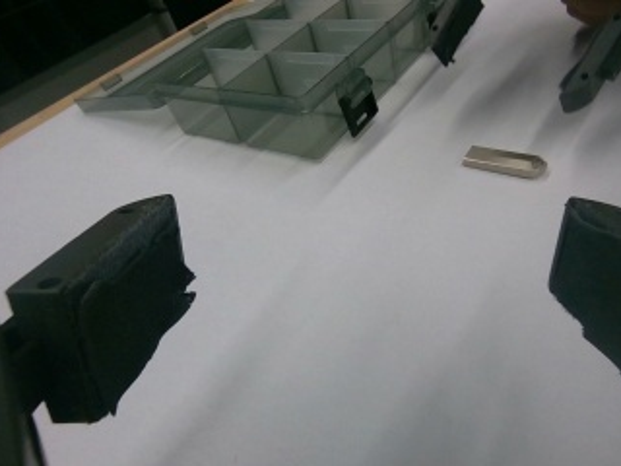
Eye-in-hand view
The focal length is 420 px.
Question: Is point (377, 183) or point (309, 82) the nearer one?
Answer: It looks like point (377, 183) is nearer.

Question: i need the depth for the box at pixel (259, 78)
Give it in centimetres. Roughly is fine.
Answer: It's about 27 cm away.

Question: For this image, determine the depth of point (346, 86). Give it in centimetres. Roughly is fine.
Answer: Close to 23 cm.

Question: Which is further off, point (53, 432) or point (614, 292)?
Answer: Point (53, 432), by depth.

Question: Does point (233, 243) lie farther from the camera than point (524, 199)? Answer yes or no.
Answer: yes

Question: Please compute the straight-line distance between the box at pixel (259, 78) and point (377, 183). Give it in centimetres. Roughly is fine.
Answer: About 11 cm apart.

Question: Find the real distance, not the image one, between point (524, 199) and point (309, 82). Give it in centimetres. Roughly is fine.
Answer: Just about 15 cm.

